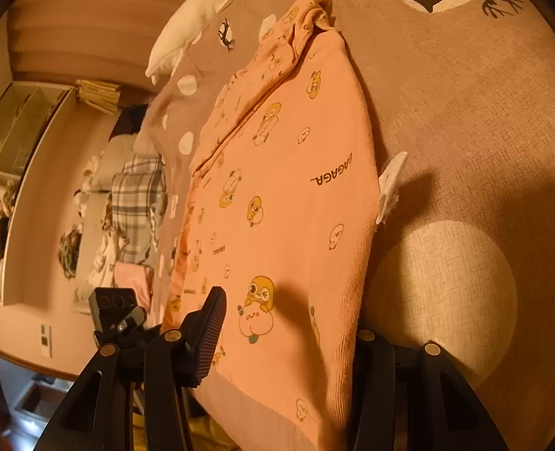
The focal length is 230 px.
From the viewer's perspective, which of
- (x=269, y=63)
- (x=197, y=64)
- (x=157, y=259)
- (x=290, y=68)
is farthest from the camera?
(x=157, y=259)

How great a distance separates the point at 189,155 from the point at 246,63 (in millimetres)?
312

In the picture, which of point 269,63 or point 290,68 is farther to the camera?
point 269,63

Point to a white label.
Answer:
[390, 186]

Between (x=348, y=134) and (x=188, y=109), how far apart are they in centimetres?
61.7

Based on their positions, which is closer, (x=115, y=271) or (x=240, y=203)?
(x=240, y=203)

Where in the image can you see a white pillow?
[194, 25]

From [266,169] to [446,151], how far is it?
0.134 meters

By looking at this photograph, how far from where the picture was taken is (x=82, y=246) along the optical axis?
97.8 cm

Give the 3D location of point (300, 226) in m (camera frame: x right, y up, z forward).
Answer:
(0.013, -0.001, 0.129)

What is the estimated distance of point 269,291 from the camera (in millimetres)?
141

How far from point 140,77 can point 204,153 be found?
155.0cm

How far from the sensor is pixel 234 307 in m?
0.172

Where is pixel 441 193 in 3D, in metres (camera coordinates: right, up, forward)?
(0.059, 0.012, 0.068)

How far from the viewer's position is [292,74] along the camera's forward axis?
0.618 feet

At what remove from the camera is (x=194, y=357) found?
0.227 feet

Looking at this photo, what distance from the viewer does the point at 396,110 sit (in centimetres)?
8.9

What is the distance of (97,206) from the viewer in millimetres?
1086

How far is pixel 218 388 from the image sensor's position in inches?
6.71
